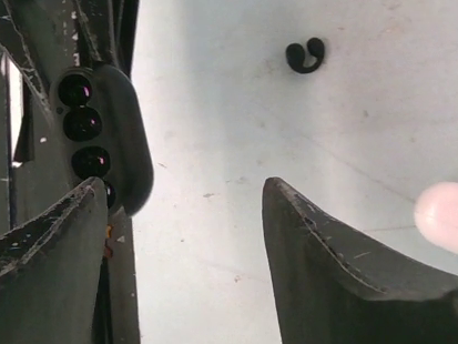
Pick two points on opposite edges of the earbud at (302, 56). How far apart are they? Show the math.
Actual span ≈ 2.5 cm
Endpoints: (288, 61), (324, 51)
Span in the image = √((324 − 288)² + (61 − 51)²) = 37 px
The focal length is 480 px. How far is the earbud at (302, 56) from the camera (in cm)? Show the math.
Depth = focal length × actual span ÷ span in the image = 480 × 2.5 ÷ 37 = 32.4 cm
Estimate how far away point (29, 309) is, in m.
0.077
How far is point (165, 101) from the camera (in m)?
0.348
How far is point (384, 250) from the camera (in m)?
0.088
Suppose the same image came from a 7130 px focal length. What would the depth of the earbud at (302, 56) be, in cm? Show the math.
Depth = focal length × actual span ÷ span in the image = 7130 × 2.5 ÷ 37 = 481.8 cm
